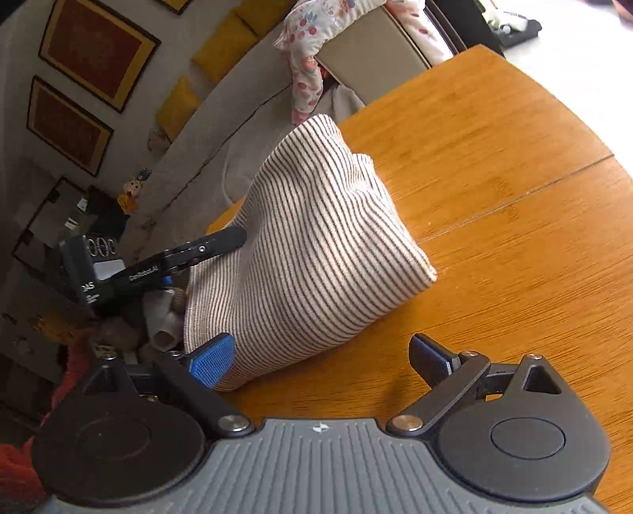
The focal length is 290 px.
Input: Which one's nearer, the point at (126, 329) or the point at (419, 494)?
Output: That's the point at (419, 494).
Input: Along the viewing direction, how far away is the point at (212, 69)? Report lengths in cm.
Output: The camera is 131.2 cm from the point at (212, 69).
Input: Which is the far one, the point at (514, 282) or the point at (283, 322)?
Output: The point at (283, 322) is farther.
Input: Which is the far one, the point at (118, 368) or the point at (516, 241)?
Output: My answer is the point at (516, 241).
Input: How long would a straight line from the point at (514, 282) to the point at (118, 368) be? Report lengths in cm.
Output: About 18.5 cm apart.
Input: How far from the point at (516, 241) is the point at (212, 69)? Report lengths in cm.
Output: Somewhere around 176.4 cm.
